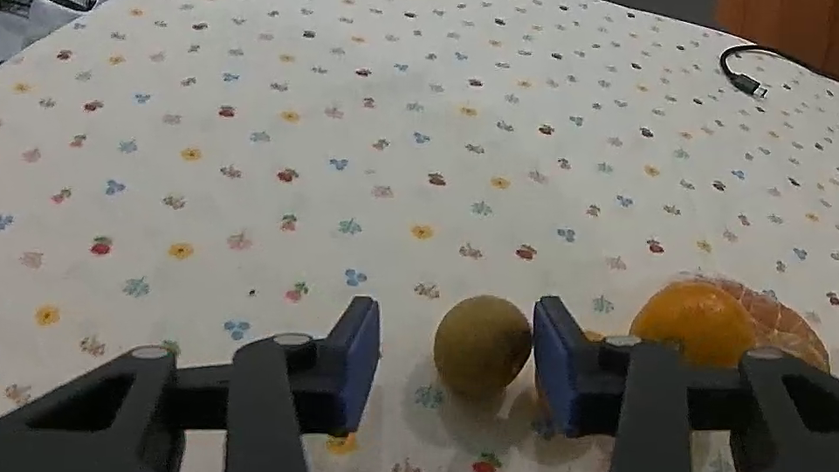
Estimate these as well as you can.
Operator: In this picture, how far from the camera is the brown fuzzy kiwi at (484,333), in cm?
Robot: It's about 16.3 cm away.
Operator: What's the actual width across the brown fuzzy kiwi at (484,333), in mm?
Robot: The brown fuzzy kiwi at (484,333): about 28 mm.
